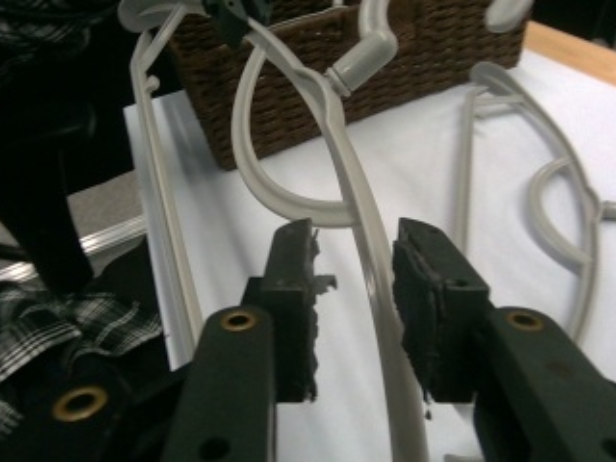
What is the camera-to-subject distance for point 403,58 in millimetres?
433

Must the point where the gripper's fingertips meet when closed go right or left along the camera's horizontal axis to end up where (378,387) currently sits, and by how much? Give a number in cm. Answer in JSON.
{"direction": "right", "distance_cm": 3.2}

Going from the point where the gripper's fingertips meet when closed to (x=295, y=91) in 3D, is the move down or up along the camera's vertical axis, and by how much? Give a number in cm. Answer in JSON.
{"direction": "up", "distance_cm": 14.4}

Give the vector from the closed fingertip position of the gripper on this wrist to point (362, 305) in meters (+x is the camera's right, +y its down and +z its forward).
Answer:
(0.028, 0.048, 0.193)

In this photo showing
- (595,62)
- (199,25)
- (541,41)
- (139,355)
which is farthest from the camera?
(541,41)

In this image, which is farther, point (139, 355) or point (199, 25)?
point (139, 355)

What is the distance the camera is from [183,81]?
1.291ft

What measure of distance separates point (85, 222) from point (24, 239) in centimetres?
106.7

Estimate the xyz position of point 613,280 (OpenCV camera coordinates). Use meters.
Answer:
(0.210, 0.034, 0.279)

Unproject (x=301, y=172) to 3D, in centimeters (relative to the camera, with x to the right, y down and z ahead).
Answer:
(-0.6, -5.9, 42.4)

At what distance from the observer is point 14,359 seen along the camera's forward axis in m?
0.302

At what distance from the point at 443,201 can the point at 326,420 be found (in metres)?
0.208

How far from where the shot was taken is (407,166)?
0.401m

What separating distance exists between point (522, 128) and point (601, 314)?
8.44 inches

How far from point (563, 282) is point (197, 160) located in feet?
1.220

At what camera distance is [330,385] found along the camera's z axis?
0.879 ft

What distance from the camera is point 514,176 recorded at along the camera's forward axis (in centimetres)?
36.5

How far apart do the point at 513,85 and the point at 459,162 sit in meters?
0.124

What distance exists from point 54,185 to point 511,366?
0.568 metres

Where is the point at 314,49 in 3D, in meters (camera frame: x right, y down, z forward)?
(0.007, -0.171, 0.393)

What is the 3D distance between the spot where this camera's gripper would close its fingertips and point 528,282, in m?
0.231

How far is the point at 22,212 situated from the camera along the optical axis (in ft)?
1.659

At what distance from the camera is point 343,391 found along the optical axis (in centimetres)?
26.4

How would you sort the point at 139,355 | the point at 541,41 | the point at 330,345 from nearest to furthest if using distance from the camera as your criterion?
1. the point at 330,345
2. the point at 139,355
3. the point at 541,41

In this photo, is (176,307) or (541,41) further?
(541,41)

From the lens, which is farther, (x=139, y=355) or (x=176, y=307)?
(x=139, y=355)

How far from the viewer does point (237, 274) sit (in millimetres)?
348
